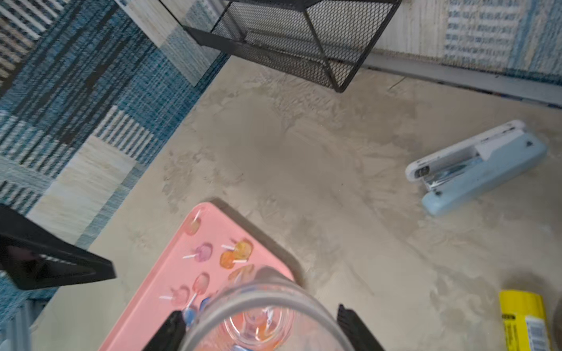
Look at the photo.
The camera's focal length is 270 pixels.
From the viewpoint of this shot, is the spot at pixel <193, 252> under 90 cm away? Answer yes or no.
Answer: Yes
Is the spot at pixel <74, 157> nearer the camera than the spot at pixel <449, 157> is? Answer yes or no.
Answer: No
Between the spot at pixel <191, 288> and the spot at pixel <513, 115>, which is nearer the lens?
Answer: The spot at pixel <513, 115>
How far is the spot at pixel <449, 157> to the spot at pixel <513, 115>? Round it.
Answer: 9 cm
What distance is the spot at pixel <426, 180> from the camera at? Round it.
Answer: 28 cm
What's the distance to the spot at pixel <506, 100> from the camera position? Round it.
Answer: 30 cm
